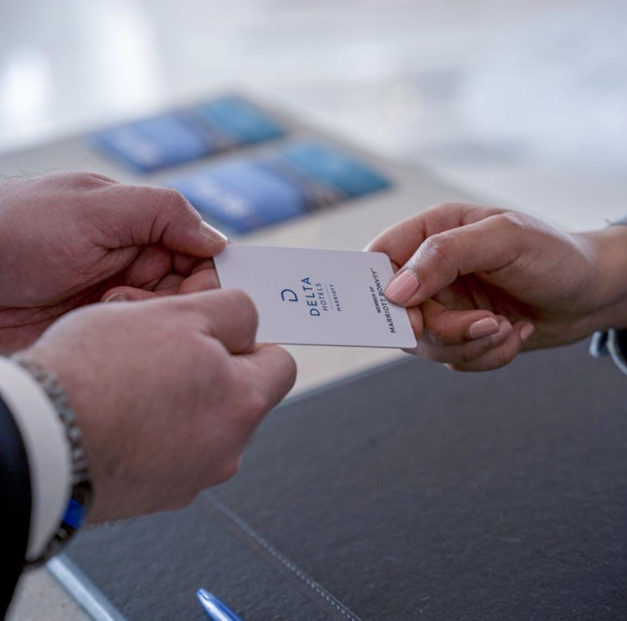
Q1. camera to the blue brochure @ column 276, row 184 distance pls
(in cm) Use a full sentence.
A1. Seen from the camera, the blue brochure @ column 276, row 184 lies at a depth of 108.9 cm.

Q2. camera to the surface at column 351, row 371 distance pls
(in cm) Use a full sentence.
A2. Seen from the camera, the surface at column 351, row 371 lies at a depth of 87.5 cm.

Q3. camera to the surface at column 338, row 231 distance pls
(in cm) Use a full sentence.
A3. Seen from the camera, the surface at column 338, row 231 lies at a depth of 103.5 cm.

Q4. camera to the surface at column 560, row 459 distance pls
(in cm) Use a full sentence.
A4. Seen from the camera, the surface at column 560, row 459 lies at a depth of 76.9 cm.

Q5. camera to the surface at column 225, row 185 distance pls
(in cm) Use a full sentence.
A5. Seen from the camera, the surface at column 225, row 185 lies at a depth of 108.7 cm.

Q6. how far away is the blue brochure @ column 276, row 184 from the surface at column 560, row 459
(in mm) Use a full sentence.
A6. Measured in 3D, the distance from the surface at column 560, row 459 to the blue brochure @ column 276, row 184 is 401 mm.

